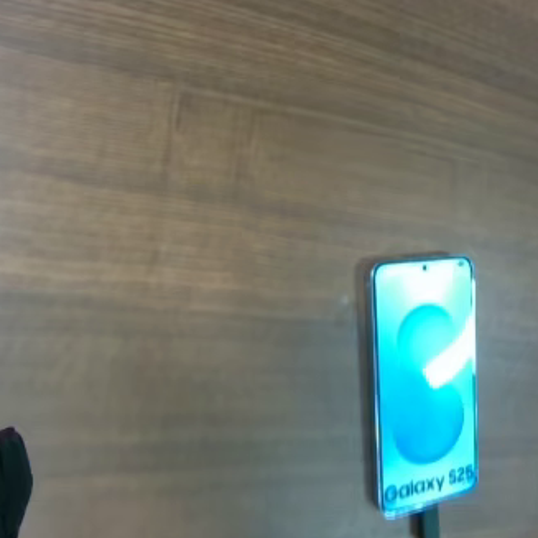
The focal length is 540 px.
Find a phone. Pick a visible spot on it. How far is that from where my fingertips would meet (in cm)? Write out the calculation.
Where the fingertips would meet: at (289, 460), depth ≈ 9.5 cm
Phone: at (423, 287), depth ≈ 30.6 cm
Ahead = object depth - fingertip depth = 30.6 - 9.5 = 21.1 cm
Right of the fingertips ≈ 7.5 cm
Down from the fingertips ≈ -2.5 cm
Total distance = √(ahead² + right² + down²) = √(21.1² + 7.5² + (-2.5)²) = 22.5 cm
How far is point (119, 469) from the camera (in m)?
0.249
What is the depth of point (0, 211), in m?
0.226
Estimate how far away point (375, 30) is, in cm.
29.8
